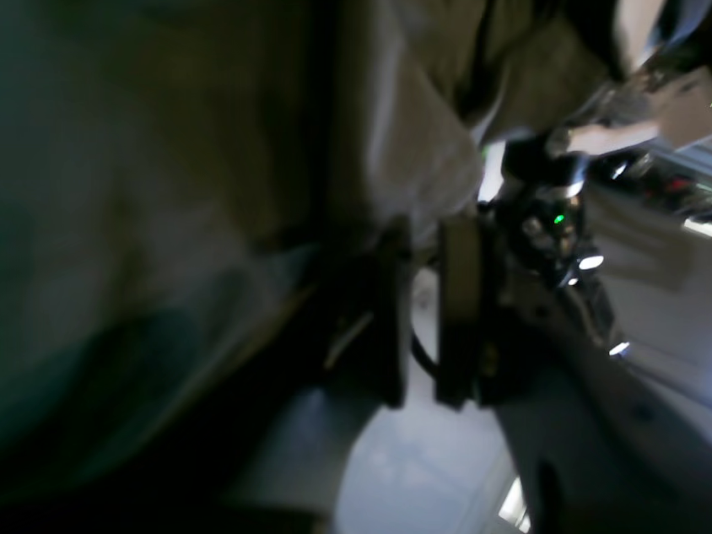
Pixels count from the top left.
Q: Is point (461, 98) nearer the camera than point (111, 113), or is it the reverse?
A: point (111, 113)
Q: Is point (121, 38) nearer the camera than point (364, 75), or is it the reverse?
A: point (121, 38)
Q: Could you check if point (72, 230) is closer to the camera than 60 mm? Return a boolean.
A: False
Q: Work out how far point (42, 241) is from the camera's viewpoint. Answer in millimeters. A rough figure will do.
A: 94
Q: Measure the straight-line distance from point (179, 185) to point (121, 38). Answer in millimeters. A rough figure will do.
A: 30
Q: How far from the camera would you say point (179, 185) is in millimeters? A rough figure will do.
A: 109
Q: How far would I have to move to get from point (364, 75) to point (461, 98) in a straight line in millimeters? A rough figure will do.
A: 67
